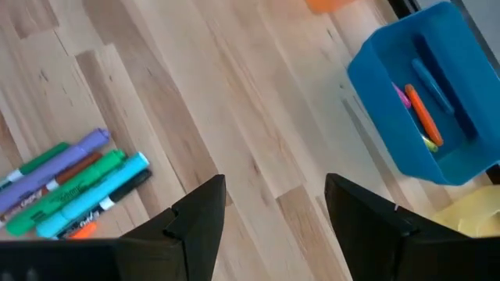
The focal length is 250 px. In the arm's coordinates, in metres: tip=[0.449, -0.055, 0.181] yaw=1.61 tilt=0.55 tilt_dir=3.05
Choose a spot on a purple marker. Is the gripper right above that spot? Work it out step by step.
Purple marker: at (26, 186)
Spot straight below the gripper: (249, 187)
Offset right in the picture ≈ -0.223 m
Offset up in the picture ≈ 0.000 m
Picture right, in the arm's axes = (cos(yaw), sin(yaw)) = (cos(1.61), sin(1.61)) = (-0.039, 0.999)
Picture up, in the arm's axes = (-sin(yaw), cos(yaw)) = (-0.999, -0.039)
Move = offset right * picture right + offset up * picture up = -0.223 * (-0.039, 0.999) + 0.000 * (-0.999, -0.039) = (0.009, -0.223) m
Goal = tip + move = (0.449, -0.055) + (0.009, -0.223) = (0.458, -0.278) m
Distance to move = sqrt(0.009^2 + (-0.223)^2) = 0.223 m
Lined up (within 0.02 m)? 0.223 >= 0.02, so no
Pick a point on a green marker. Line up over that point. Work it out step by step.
Green marker: at (59, 197)
Spot straight below the gripper: (249, 187)
Offset right in the picture ≈ -0.191 m
Offset up in the picture ≈ -0.012 m
Picture right, in the arm's axes = (cos(yaw), sin(yaw)) = (cos(1.61), sin(1.61)) = (-0.039, 0.999)
Picture up, in the arm's axes = (-sin(yaw), cos(yaw)) = (-0.999, -0.039)
Move = offset right * picture right + offset up * picture up = -0.191 * (-0.039, 0.999) + (-0.012) * (-0.999, -0.039) = (0.019, -0.190) m
Goal = tip + move = (0.449, -0.055) + (0.019, -0.190) = (0.468, -0.245) m
Distance to move = sqrt(0.019^2 + (-0.190)^2) = 0.191 m
Already lined up (within 0.02 m)? 0.191 >= 0.02, so no
